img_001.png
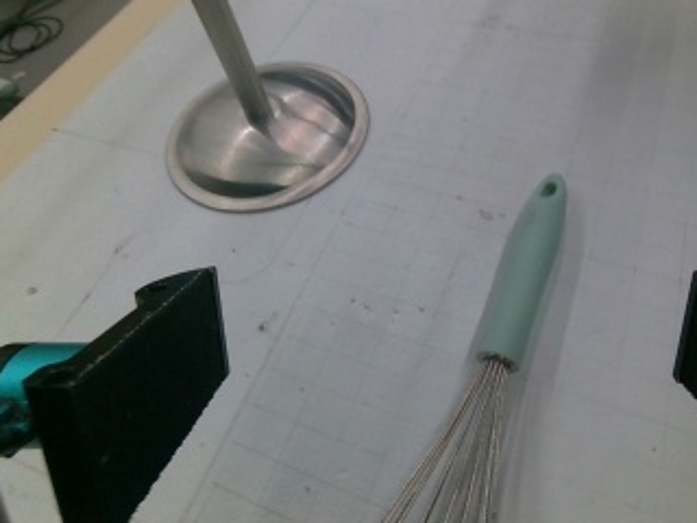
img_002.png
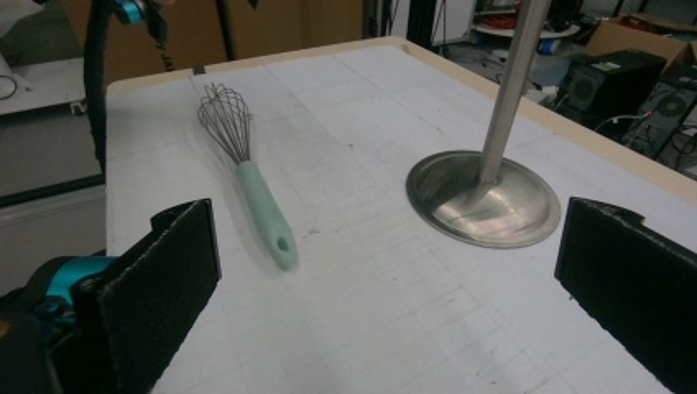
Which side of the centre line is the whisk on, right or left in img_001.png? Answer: right
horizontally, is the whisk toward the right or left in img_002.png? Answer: left
